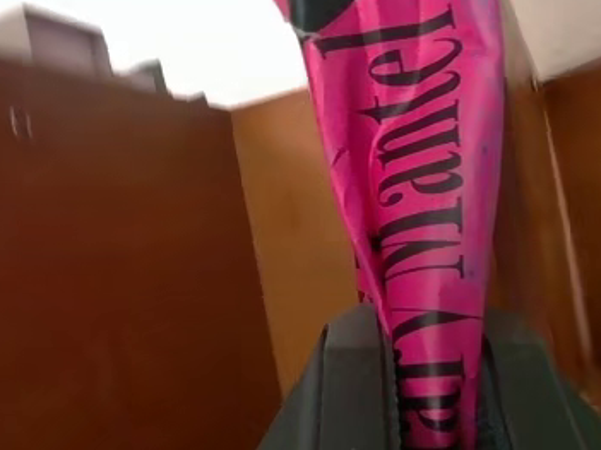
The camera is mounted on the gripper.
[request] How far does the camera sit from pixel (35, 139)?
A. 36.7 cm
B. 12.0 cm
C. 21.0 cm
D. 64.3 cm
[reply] C.
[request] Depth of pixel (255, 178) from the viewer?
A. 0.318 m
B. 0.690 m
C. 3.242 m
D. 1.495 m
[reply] A.
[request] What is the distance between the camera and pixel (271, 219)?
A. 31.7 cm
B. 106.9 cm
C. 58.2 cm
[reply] A.
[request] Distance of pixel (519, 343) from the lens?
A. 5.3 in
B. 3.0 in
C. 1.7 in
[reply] B.
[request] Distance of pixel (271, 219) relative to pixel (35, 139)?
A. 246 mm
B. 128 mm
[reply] B.
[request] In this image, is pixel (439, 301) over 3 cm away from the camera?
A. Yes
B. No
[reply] A.
